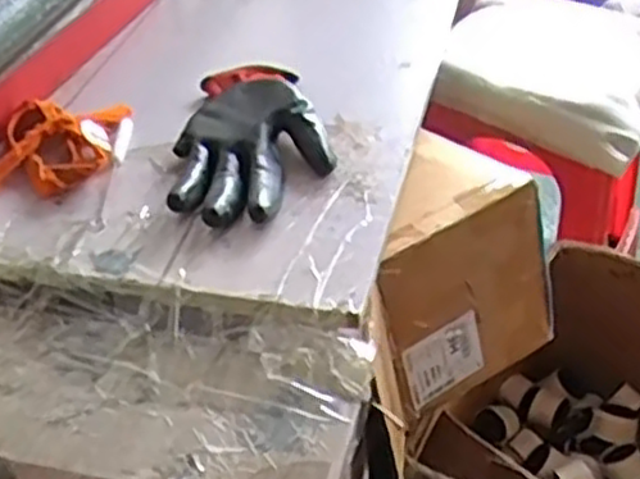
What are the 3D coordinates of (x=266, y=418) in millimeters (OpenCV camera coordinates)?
(-32, 106, 508)

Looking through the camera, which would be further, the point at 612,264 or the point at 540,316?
the point at 612,264

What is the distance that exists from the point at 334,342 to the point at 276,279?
0.066 m

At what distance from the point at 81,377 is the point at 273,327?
0.125 metres

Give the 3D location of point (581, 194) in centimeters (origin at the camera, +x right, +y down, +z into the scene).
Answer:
(37.9, -6.6, 123.8)

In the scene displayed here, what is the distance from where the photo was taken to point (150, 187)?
26.00 inches

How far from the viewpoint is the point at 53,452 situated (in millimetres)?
502

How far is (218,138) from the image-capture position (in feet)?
2.173

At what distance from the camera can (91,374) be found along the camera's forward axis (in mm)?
544

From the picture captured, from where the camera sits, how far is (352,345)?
540 mm

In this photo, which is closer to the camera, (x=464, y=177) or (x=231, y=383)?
(x=231, y=383)

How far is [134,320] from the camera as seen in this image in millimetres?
564

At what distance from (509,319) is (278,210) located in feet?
1.241

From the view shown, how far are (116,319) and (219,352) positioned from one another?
0.254ft

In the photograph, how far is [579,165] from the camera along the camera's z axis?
47.84 inches

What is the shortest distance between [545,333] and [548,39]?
631 millimetres

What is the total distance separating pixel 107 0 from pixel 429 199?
0.375m

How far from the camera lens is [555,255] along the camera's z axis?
1163 millimetres

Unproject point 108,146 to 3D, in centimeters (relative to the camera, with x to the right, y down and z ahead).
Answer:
(-16.9, -7.4, 68.9)

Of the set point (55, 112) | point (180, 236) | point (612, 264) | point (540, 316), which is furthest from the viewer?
point (612, 264)

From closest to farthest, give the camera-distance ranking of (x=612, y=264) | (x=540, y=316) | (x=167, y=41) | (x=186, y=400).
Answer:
1. (x=186, y=400)
2. (x=167, y=41)
3. (x=540, y=316)
4. (x=612, y=264)

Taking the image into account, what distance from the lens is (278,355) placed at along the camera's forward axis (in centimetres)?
53.4

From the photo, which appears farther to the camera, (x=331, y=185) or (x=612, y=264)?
(x=612, y=264)
